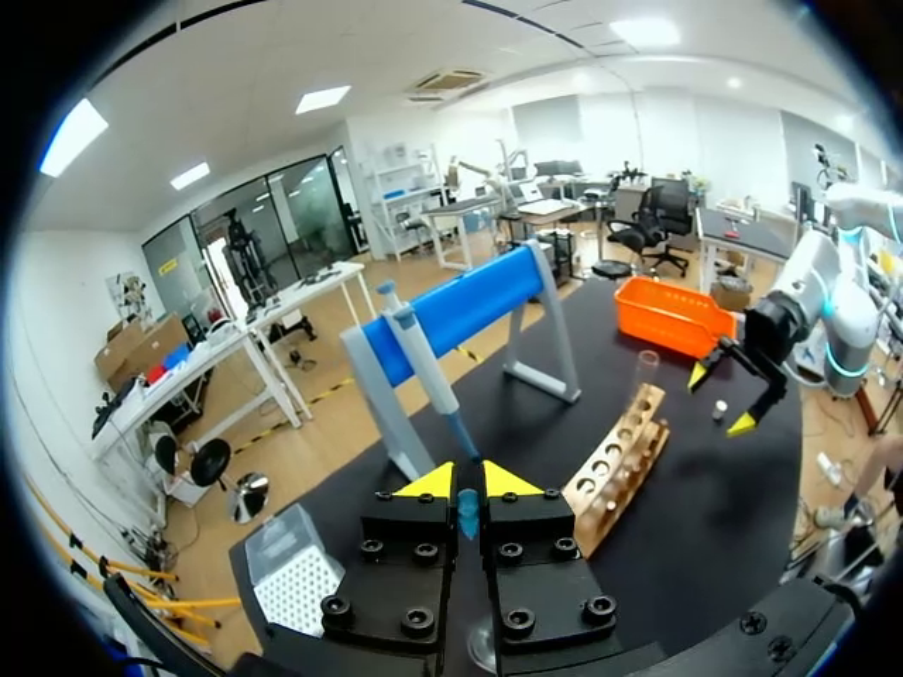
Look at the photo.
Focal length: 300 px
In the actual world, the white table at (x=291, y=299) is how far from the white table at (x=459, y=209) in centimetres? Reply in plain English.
My estimate is 208.6cm.

